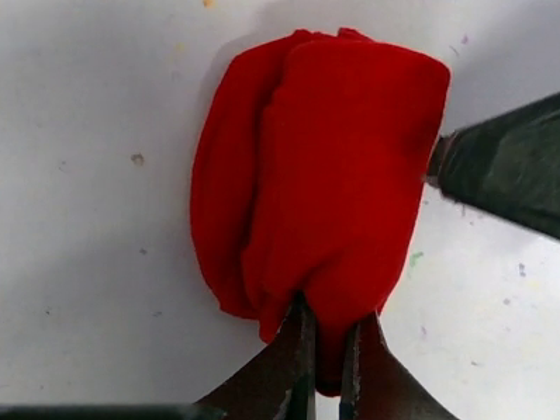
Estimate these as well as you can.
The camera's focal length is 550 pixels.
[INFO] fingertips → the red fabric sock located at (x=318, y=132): 0.048 meters
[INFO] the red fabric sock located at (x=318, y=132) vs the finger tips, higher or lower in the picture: higher
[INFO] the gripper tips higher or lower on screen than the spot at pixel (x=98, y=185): lower
